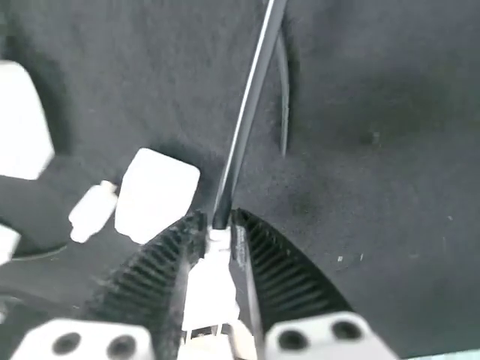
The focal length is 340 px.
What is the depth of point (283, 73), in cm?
12.8
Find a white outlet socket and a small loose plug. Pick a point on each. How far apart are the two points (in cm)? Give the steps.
White outlet socket: at (154, 193), depth ≈ 15.7 cm
Small loose plug: at (91, 210), depth ≈ 16.6 cm
Offset in the image plane ≈ 3.4 cm
Depth offset = 16.6 - 15.7 = 0.9 cm
Total distance = √(offset in the image plane² + depth offset²) = √(3.4² + 0.9²) = 3.5 cm
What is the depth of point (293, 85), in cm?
13.1
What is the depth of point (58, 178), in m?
0.17
